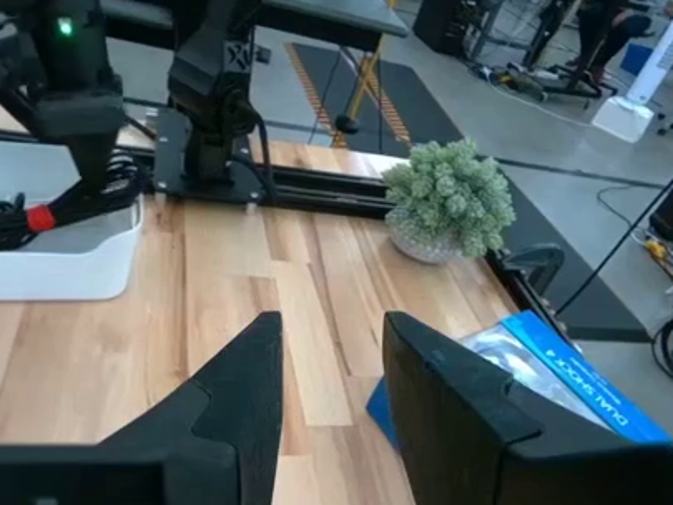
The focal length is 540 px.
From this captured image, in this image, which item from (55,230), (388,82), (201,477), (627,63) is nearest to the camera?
(201,477)

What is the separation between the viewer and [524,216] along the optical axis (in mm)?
2826

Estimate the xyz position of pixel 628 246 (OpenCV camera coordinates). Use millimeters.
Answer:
(1511, -32, 2914)

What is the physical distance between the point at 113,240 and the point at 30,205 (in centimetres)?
13.5

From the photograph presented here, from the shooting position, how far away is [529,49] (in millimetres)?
4764

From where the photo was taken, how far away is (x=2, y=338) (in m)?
0.409

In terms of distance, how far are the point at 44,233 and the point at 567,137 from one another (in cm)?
417.1

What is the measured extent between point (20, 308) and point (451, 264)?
48.4 centimetres

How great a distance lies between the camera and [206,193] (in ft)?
2.019

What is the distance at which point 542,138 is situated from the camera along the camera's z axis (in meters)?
3.881

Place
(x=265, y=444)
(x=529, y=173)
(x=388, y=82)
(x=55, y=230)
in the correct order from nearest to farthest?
(x=265, y=444) → (x=55, y=230) → (x=529, y=173) → (x=388, y=82)

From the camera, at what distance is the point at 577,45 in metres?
4.886

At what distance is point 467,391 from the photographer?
0.239ft

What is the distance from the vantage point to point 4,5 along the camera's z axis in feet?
1.080

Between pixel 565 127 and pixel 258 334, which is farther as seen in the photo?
pixel 565 127

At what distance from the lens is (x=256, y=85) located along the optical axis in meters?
3.123

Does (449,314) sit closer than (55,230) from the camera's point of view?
No

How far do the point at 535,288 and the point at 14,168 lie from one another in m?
0.624

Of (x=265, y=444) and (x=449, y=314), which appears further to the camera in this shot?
(x=449, y=314)

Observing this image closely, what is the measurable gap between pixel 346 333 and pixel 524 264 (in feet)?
0.926

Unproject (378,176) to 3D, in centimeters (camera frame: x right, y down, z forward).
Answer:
(6.0, -11.4, 81.2)

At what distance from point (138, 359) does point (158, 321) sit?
47 millimetres

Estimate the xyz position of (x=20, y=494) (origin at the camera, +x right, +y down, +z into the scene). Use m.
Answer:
(-0.021, 0.016, 0.034)
